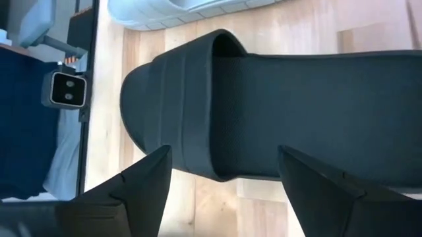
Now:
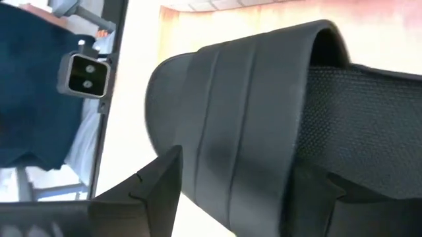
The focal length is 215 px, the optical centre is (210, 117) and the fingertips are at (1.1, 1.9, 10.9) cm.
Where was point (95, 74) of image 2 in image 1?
[74, 88]
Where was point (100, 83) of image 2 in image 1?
[79, 95]
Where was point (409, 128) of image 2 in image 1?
[294, 92]
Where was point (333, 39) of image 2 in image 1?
[231, 39]
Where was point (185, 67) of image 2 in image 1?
[147, 73]
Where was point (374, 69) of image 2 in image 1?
[261, 55]
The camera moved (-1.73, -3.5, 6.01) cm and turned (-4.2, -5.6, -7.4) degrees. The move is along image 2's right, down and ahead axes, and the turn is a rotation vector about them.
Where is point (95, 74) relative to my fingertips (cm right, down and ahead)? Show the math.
Match in image 1: (74, 88)
Lens distortion: small
With the camera's turn undone = (74, 88) rotated by (4.2, 5.6, 7.4) degrees = (106, 58)
Disparity in y = 58 - 74 = -16 px
Pixels from centre = 58 - 117 = -59 px
Depth = (focal length * move down - pixels from centre * move ahead) / disparity = (215 * (-3.5) - (-59) * 6.01) / (-16) = (-752.5 - (-354.59)) / (-16) = -397.91 / (-16) = 24.9 cm
Right of the camera = (x - centre x) * depth / focal length = (95 - 210) * 24.9 / 215 = -13.3 cm
Down from the camera = (y - centre y) * depth / focal length = (74 - 117) * 24.9 / 215 = -5.0 cm
From the fingertips = (right, down, depth) - fingertips = (-13.3, -5.0, 24.9) - (1.1, 1.9, 10.9) = (-14.4, -6.9, 14.0) cm
Would the fingertips close on that exact spot? no
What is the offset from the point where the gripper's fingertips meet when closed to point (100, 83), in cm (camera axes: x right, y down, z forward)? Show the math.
Match in image 1: (79, 95)
Lens distortion: small
With the camera's turn undone = (79, 95) rotated by (4.2, 5.6, 7.4) degrees = (109, 66)
Disparity in y = 66 - 83 = -17 px
Pixels from centre = 66 - 117 = -51 px
Depth = (focal length * move down - pixels from centre * move ahead) / disparity = (215 * (-3.5) - (-51) * 6.01) / (-17) = (-752.5 - (-306.51)) / (-17) = -445.99 / (-17) = 26.2 cm
Right of the camera = (x - centre x) * depth / focal length = (100 - 210) * 26.2 / 215 = -13.4 cm
Down from the camera = (y - centre y) * depth / focal length = (83 - 117) * 26.2 / 215 = -4.1 cm
From the fingertips = (right, down, depth) - fingertips = (-13.4, -4.1, 26.2) - (1.1, 1.9, 10.9) = (-14.5, -6.0, 15.3) cm
Would the fingertips close on that exact spot? no
